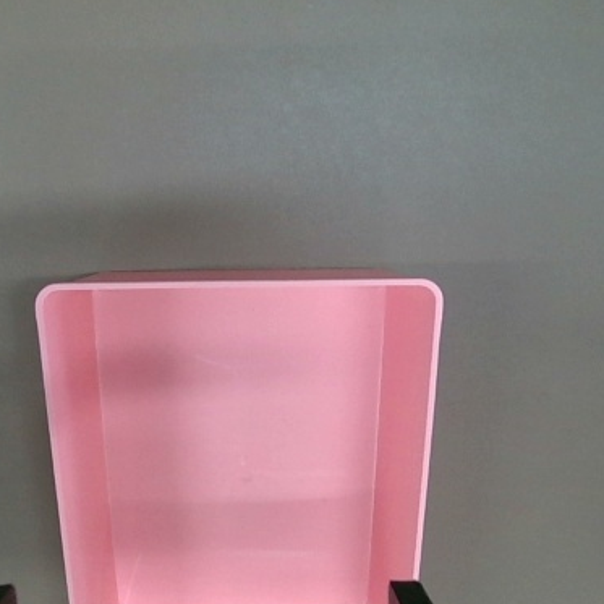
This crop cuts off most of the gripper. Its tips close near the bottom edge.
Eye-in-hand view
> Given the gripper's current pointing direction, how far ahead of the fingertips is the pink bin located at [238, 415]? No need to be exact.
331 millimeters
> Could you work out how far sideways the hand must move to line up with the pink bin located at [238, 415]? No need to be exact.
9 millimeters right
